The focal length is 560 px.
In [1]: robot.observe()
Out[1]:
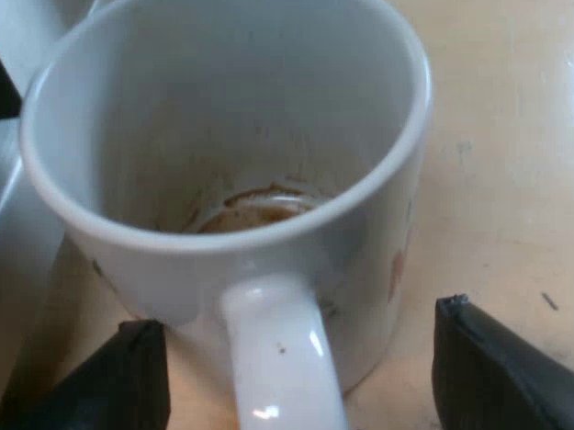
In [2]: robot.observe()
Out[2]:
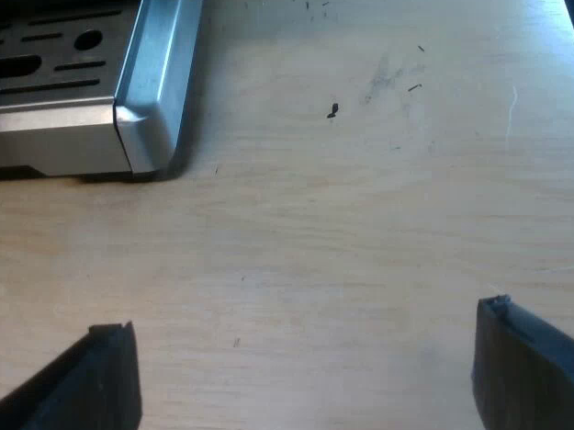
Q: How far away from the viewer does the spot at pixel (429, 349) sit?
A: The depth of the spot at pixel (429, 349) is 28.1 centimeters.
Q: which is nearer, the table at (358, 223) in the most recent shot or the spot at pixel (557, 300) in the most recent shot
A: The nearer to the camera, of the table at (358, 223) in the most recent shot and the spot at pixel (557, 300) in the most recent shot, is the spot at pixel (557, 300) in the most recent shot.
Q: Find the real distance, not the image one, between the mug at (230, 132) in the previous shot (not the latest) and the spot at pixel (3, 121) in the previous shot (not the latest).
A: Straight-line distance, the mug at (230, 132) in the previous shot (not the latest) to the spot at pixel (3, 121) in the previous shot (not the latest): 7.0 centimeters.
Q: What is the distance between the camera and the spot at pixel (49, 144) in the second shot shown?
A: The camera sees the spot at pixel (49, 144) in the second shot shown at a depth of 35.1 centimeters.
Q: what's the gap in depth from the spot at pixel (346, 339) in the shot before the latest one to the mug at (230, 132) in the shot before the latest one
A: Depth-wise, the mug at (230, 132) in the shot before the latest one exceeds the spot at pixel (346, 339) in the shot before the latest one by 4.1 centimeters.
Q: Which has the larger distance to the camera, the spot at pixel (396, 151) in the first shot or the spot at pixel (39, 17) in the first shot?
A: Comparing how far the spot at pixel (396, 151) in the first shot and the spot at pixel (39, 17) in the first shot are from the camera, the farther is the spot at pixel (39, 17) in the first shot.
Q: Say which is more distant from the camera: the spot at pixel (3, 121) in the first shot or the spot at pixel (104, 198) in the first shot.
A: Of the spot at pixel (3, 121) in the first shot and the spot at pixel (104, 198) in the first shot, the one farther from the camera is the spot at pixel (3, 121) in the first shot.
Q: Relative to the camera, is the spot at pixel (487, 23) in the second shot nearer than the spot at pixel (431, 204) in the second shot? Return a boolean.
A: false
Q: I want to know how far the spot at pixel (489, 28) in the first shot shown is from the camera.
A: Judging by eye, the spot at pixel (489, 28) in the first shot shown is 26.7 centimeters from the camera.
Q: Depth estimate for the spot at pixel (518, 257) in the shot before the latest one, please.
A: The spot at pixel (518, 257) in the shot before the latest one is at a depth of 19.5 centimeters.
